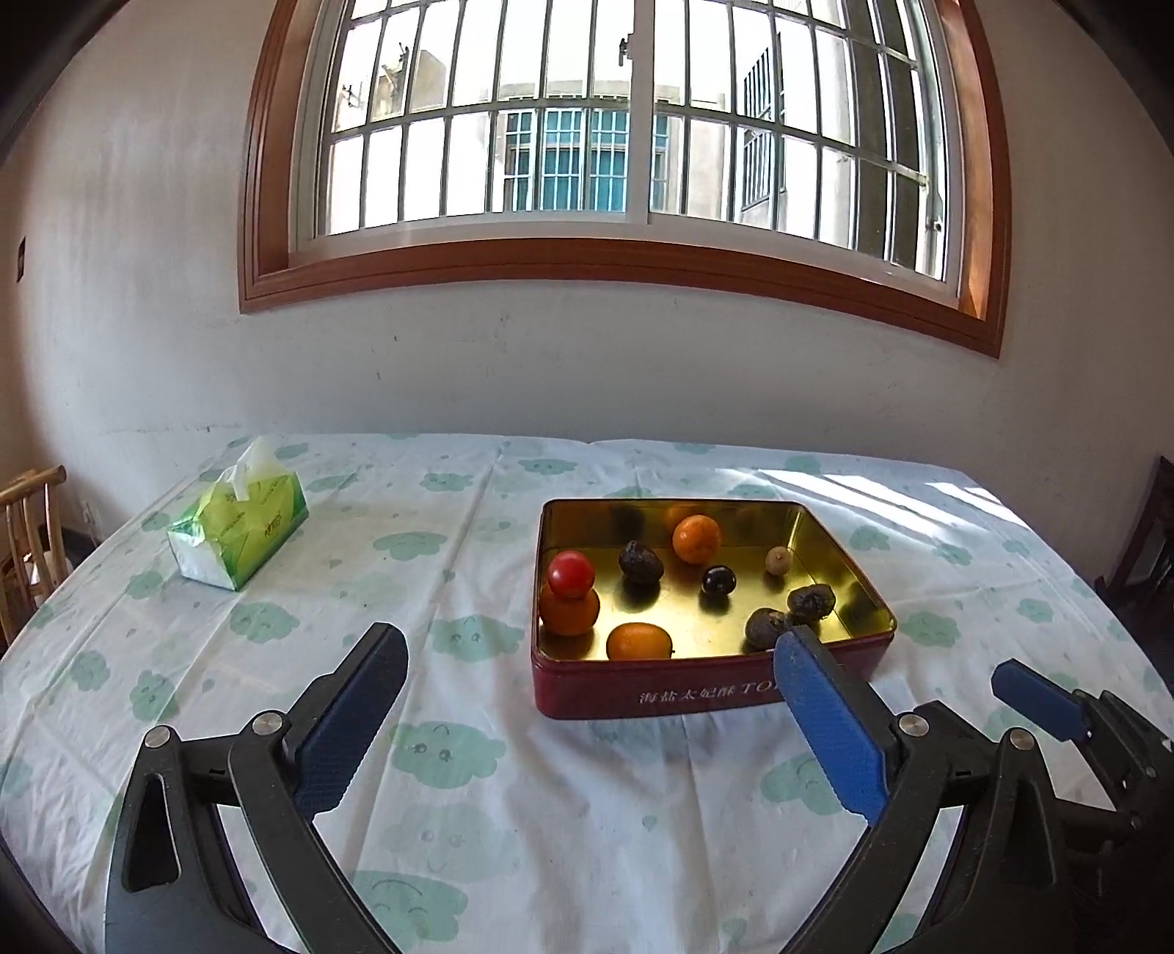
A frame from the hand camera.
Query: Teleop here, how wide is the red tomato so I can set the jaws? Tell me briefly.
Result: Around 31 mm across.
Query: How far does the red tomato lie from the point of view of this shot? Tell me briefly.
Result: I'd estimate 277 mm.
